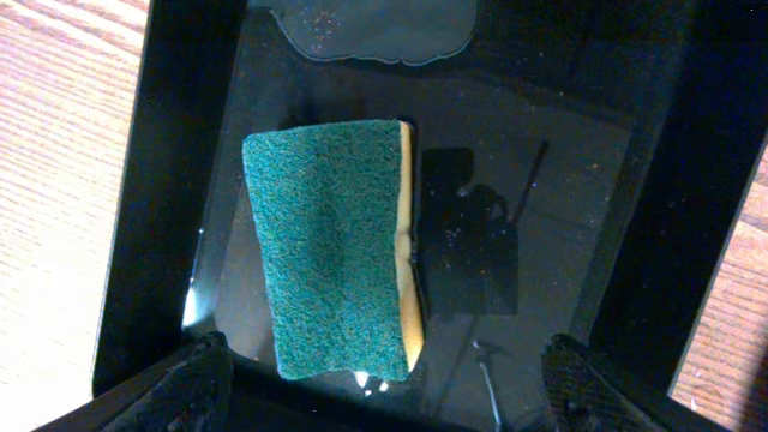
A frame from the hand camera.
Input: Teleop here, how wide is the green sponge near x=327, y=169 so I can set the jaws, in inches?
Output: ~2.0 in
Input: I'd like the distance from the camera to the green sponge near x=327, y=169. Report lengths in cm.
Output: ~13.3 cm
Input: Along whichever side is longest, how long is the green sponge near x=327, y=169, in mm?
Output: ~86 mm
